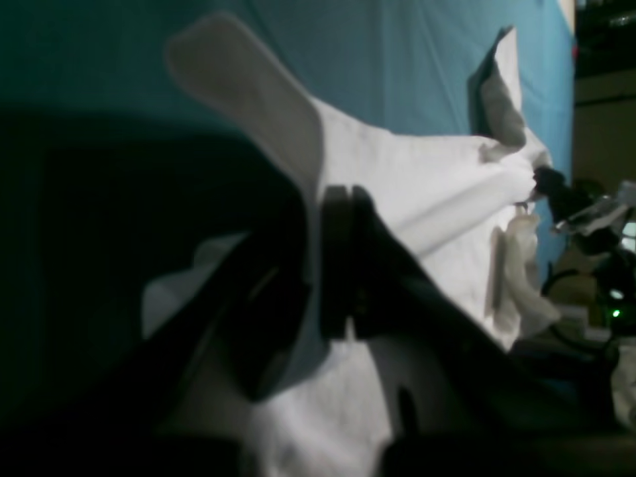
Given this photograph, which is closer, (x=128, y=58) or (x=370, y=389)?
(x=128, y=58)

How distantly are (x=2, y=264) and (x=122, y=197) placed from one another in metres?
0.039

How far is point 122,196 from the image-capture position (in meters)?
0.129

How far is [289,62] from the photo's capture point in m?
0.182

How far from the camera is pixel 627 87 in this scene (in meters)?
2.239

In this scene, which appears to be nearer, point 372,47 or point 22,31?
point 22,31

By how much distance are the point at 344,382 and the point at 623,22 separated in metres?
3.122

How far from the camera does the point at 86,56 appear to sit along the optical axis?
0.118 metres

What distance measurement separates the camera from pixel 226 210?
15.9 cm

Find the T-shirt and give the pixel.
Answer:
(427, 191)

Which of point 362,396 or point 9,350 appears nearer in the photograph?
point 9,350

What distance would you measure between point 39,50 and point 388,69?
0.206 m

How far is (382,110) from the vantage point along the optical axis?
248mm

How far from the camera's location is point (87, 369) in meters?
0.122

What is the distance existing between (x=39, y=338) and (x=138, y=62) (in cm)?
9.8

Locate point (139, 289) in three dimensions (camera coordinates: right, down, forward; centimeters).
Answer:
(-6.5, 1.9, 13.3)

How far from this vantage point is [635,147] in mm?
2239

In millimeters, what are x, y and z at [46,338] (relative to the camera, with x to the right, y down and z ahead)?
(-85, 31, 113)
